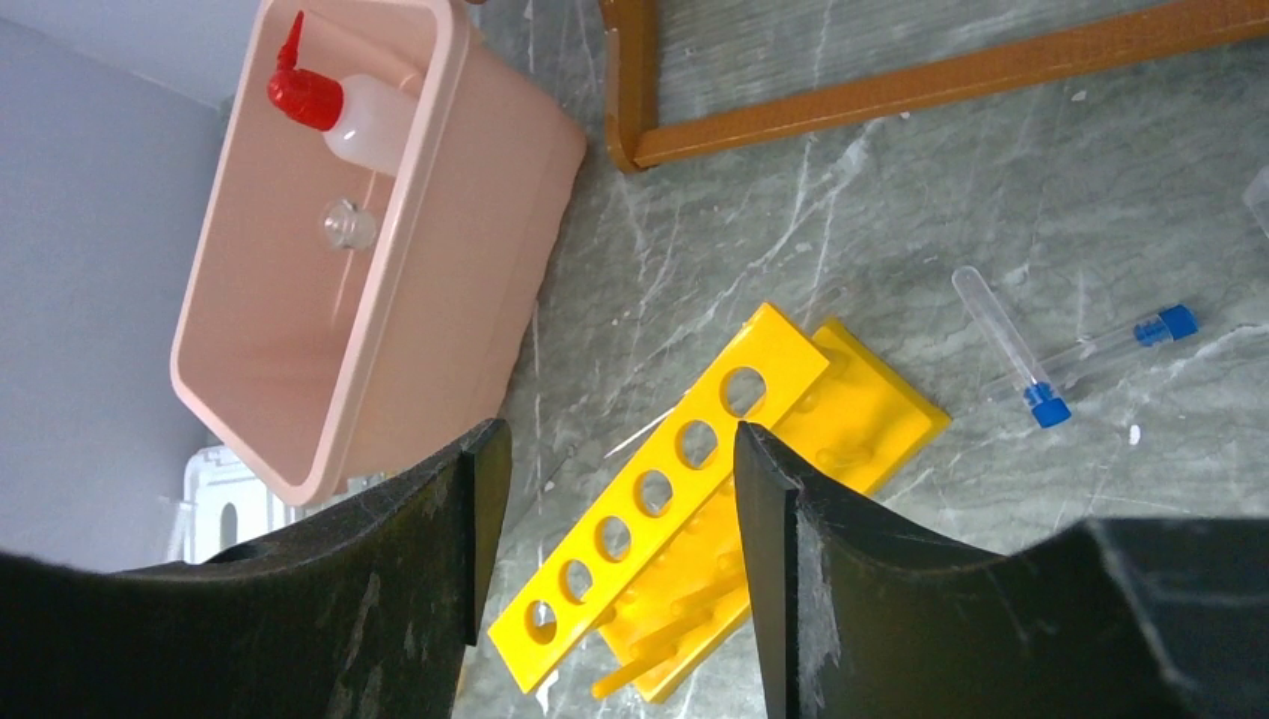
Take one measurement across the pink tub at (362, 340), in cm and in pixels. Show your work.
Actual size ≈ 22.9 cm
Opposite edges: (209, 210), (535, 294)
Size in pixels = √((535 - 209)² + (294 - 210)²) = 337 px
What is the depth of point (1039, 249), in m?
0.297
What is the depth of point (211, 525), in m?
0.672
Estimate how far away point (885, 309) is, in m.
0.333
